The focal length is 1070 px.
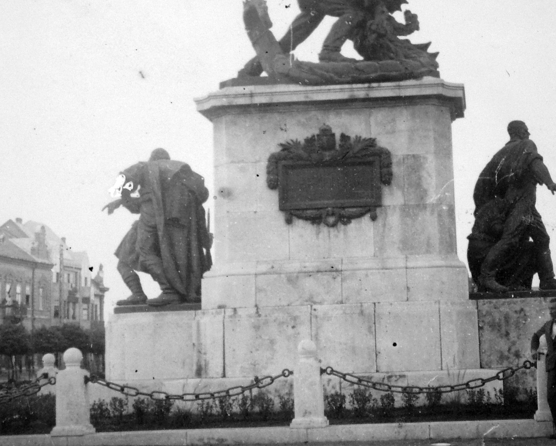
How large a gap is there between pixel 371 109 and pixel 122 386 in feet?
16.2

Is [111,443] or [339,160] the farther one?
[339,160]

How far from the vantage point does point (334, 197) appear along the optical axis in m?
14.2

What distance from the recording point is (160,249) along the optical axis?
15.0m

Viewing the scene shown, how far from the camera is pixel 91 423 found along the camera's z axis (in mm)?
12832

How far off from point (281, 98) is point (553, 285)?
4.43 meters

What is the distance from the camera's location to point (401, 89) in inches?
560

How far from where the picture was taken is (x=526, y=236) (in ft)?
46.8

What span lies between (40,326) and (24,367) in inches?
290

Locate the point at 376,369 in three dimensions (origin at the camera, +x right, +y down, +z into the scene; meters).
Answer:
(1.25, 1.85, 13.58)

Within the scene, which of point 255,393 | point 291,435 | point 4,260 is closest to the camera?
point 291,435

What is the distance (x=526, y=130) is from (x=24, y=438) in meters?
7.83

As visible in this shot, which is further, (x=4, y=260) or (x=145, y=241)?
(x=4, y=260)

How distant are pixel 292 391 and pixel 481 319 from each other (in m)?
2.64

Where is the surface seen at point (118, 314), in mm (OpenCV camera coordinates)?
(-2143, 1231, 14648)

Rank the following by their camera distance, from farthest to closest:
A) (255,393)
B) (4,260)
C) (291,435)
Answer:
(4,260) → (255,393) → (291,435)

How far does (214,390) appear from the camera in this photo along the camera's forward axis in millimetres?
13541

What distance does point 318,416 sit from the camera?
11.5 meters

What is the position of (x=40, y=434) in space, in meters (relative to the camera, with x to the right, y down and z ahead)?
(-2.58, 2.30, 11.93)

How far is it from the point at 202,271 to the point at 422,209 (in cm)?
327

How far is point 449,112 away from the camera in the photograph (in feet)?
48.4

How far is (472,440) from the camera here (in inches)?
428

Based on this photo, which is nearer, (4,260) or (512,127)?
(512,127)
